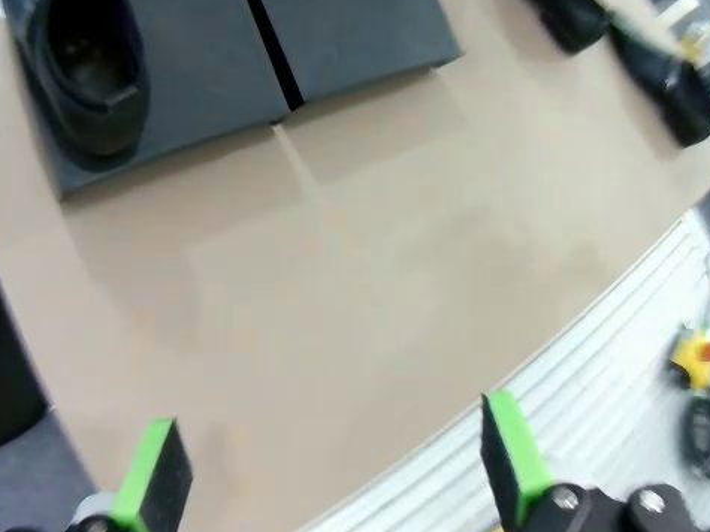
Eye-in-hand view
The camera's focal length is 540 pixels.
What's the camera's distance to the spot at pixel (202,307)?
[a] 715 mm [b] 464 mm
[b] 464 mm
Straight-line distance, the spot at pixel (643,115) to the spot at pixel (174,286)?
[a] 3274 mm [b] 763 mm [c] 368 mm [d] 1580 mm
[b] 763 mm
What's the distance to the spot at pixel (643,115) from the camera position?
[a] 1260 mm [b] 786 mm
[b] 786 mm
Report the depth value at the spot at pixel (174,286).
[a] 906 mm [b] 460 mm
[b] 460 mm
Quick one: the spot at pixel (665,401) nearer the lens than the spot at pixel (483,319)?
[a] Yes [b] No
[b] No
